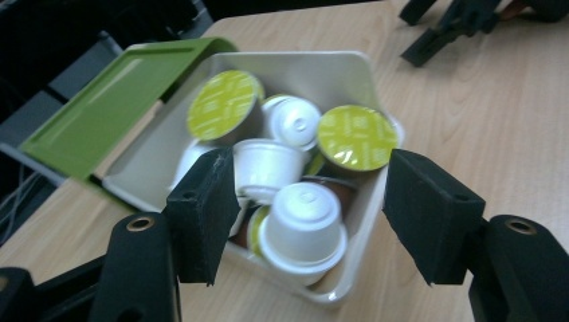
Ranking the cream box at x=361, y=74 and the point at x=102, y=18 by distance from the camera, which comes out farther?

Farther: the point at x=102, y=18

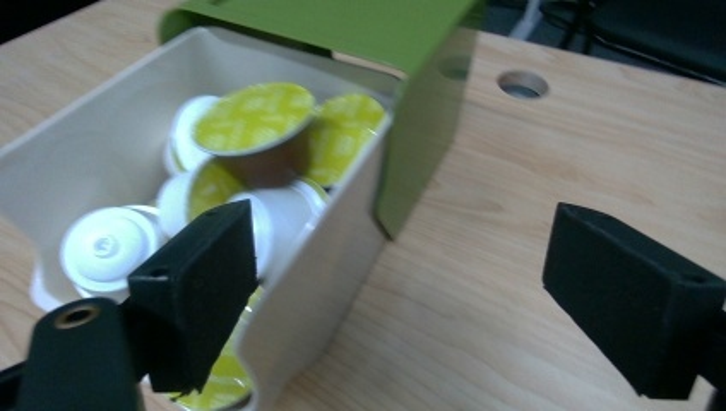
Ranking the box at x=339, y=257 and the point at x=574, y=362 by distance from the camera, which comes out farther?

Farther: the point at x=574, y=362

